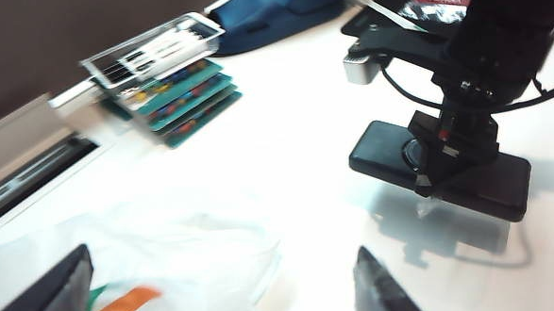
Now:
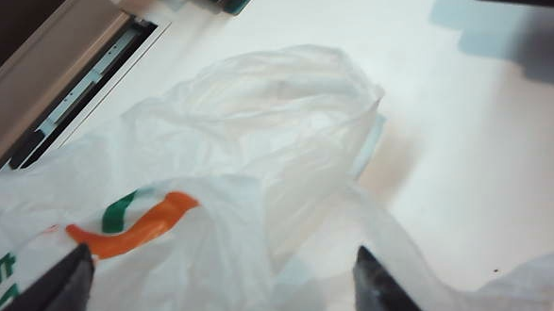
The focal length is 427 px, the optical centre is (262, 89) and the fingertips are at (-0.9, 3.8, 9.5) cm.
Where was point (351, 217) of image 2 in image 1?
out of view
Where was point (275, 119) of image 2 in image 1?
[197, 245]
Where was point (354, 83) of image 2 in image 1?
[262, 224]
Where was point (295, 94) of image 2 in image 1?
[215, 226]
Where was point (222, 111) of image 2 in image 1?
[153, 233]
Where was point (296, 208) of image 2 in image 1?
out of view
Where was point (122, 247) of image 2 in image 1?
out of view
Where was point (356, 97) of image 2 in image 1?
[262, 236]
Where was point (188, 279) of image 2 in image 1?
out of view
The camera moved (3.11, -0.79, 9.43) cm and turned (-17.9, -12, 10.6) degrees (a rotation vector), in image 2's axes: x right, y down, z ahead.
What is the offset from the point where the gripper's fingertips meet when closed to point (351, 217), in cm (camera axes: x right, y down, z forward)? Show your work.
Same point in image 1: out of view, so can't triangulate
Depth ≈ 26.6 cm
Right of the camera = (x - centre x) * depth / focal length = (351 - 262) * 26.6 / 427 = 5.5 cm
Down from the camera = (y - centre y) * depth / focal length = (217 - 89) * 26.6 / 427 = 8.0 cm
Offset = (right, down, depth) - fingertips = (5.5, 8.0, 26.6) - (-0.9, 3.8, 9.5) = (6.4, 4.2, 17.1) cm
If I closed now, would that point be between the fingertips? no
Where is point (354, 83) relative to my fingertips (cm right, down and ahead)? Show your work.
Same point in image 1: (262, 224)
Lens distortion: small
Without the rotation = (262, 224) rotated by (17.9, 12, -10.6) degrees = (363, 78)
Disparity in x = 363 - 354 = 9 px, too small to triangulate
Depth ≈ 28.4 cm
Right of the camera = (x - centre x) * depth / focal length = (354 - 262) * 28.4 / 427 = 6.1 cm
Down from the camera = (y - centre y) * depth / focal length = (83 - 89) * 28.4 / 427 = -0.4 cm
Offset = (right, down, depth) - fingertips = (6.1, -0.4, 28.4) - (-0.9, 3.8, 9.5) = (7.0, -4.2, 18.9) cm
If I closed now, would that point be between the fingertips? no
